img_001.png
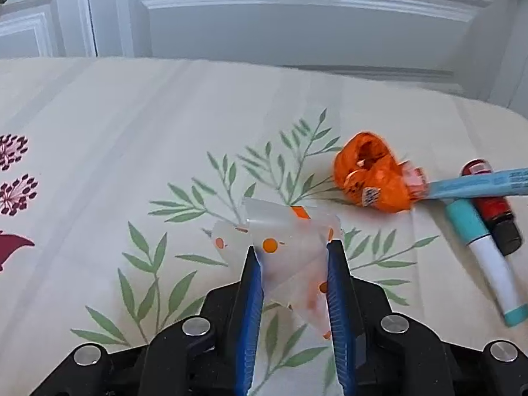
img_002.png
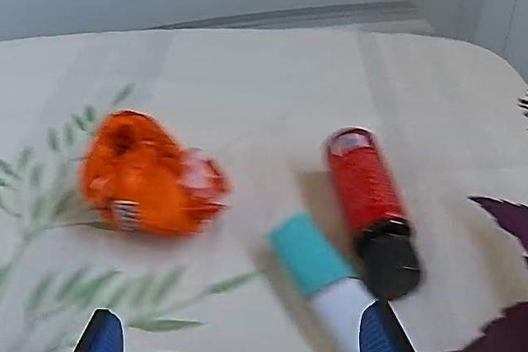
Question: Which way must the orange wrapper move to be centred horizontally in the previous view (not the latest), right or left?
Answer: left

